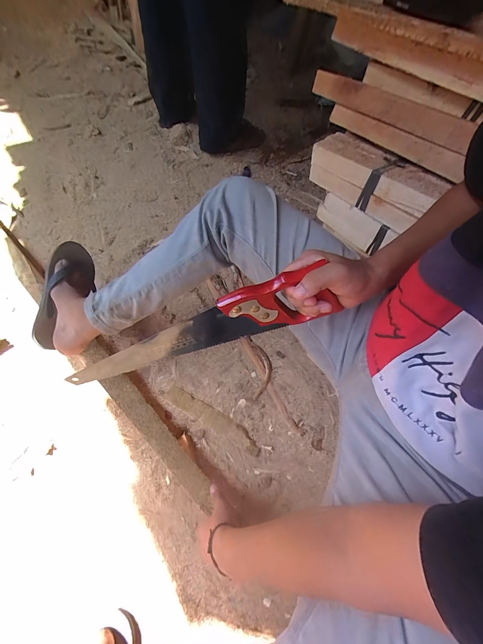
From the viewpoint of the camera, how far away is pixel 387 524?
0.243m

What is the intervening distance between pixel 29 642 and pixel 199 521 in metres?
0.307

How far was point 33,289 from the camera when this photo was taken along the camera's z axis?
0.730 meters

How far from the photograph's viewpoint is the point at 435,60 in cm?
47.0

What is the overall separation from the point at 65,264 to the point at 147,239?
0.290 metres

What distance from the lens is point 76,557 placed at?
0.542 metres

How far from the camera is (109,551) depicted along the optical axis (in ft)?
1.836

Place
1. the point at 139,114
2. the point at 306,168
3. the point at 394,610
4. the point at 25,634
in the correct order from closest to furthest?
the point at 394,610, the point at 25,634, the point at 306,168, the point at 139,114

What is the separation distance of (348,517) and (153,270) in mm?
435

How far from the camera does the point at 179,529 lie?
0.552m

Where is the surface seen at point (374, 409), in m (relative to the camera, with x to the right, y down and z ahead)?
(0.168, 0.110, 0.369)

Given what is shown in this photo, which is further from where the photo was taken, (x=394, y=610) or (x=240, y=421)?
(x=240, y=421)

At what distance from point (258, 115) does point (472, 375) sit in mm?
1220

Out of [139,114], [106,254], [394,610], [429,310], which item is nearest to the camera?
[394,610]

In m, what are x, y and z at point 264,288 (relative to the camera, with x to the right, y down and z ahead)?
(0.027, -0.040, 0.341)

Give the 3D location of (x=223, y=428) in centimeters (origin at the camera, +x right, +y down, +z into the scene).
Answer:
(-4.0, 22.7, 61.0)

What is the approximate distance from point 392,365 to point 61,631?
68.0cm

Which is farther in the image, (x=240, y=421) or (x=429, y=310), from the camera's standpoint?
(x=240, y=421)

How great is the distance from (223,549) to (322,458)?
281mm

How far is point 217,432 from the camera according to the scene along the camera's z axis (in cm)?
60.6

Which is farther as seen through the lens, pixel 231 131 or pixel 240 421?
pixel 231 131

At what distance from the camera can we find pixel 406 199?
0.532 metres

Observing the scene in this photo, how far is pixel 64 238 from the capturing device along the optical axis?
86.7 centimetres
